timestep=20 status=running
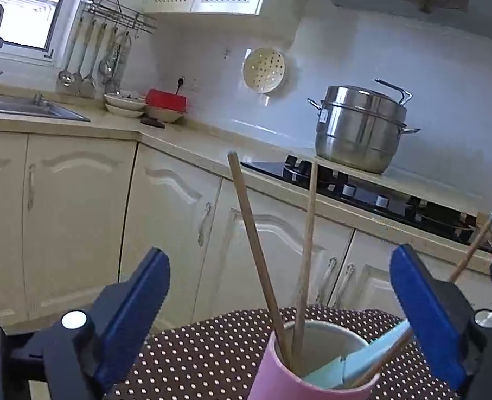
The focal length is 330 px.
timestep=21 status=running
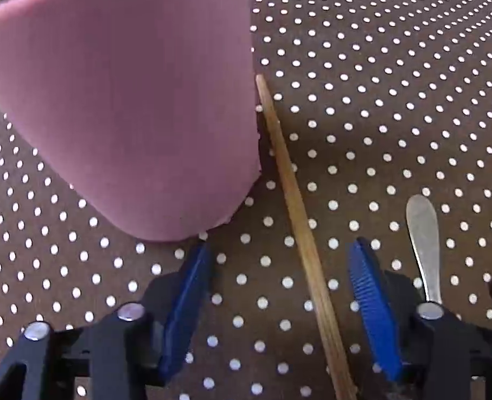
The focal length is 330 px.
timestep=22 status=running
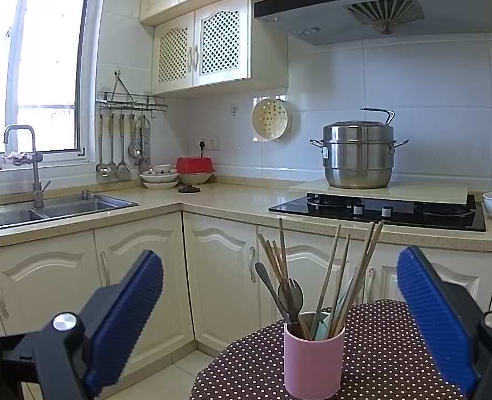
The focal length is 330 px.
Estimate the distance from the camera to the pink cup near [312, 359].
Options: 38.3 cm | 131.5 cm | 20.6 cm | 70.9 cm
38.3 cm
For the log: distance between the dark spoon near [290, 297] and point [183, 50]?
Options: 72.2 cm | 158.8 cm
158.8 cm
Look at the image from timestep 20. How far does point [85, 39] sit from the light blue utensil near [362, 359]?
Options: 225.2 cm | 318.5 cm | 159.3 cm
159.3 cm
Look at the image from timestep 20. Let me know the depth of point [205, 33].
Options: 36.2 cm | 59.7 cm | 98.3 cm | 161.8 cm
161.8 cm
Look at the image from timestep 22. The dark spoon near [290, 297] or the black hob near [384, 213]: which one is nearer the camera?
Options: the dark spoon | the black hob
the dark spoon
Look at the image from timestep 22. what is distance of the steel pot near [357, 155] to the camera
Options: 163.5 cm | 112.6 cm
112.6 cm
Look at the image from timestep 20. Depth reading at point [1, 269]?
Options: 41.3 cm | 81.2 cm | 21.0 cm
81.2 cm
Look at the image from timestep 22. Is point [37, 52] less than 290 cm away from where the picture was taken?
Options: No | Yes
Yes
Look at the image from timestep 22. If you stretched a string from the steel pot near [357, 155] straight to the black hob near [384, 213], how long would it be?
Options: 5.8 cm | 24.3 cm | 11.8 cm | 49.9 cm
24.3 cm
